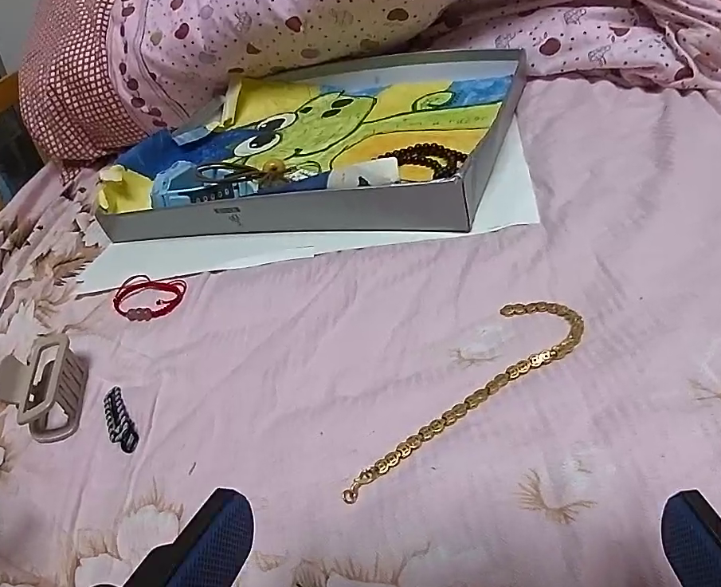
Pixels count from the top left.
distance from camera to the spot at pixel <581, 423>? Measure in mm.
156mm

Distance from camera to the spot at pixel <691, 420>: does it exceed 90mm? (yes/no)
yes

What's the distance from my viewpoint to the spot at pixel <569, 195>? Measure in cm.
25.9cm

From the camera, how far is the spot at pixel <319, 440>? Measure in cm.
19.3cm

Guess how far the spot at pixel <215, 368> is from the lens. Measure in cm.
24.6cm

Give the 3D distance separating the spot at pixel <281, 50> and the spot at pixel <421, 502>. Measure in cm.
46.7cm

